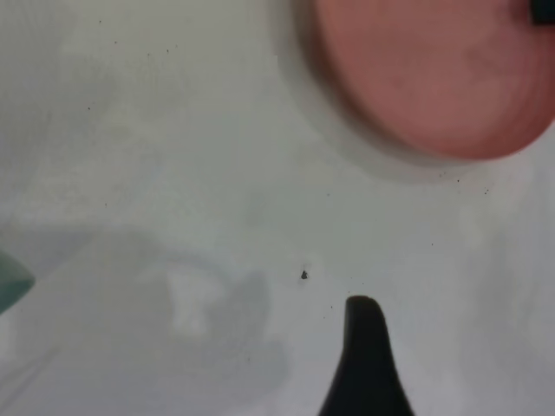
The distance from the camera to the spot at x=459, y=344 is 338mm.
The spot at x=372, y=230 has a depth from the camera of 319mm.
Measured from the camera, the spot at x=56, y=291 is 247mm away.
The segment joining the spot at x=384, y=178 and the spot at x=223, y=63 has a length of 118mm.
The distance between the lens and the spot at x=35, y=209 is 246mm.
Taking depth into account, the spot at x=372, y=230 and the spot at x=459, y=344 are 94mm apart.
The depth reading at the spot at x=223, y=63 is 289mm.
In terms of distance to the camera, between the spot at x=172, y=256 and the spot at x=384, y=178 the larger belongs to the spot at x=384, y=178.
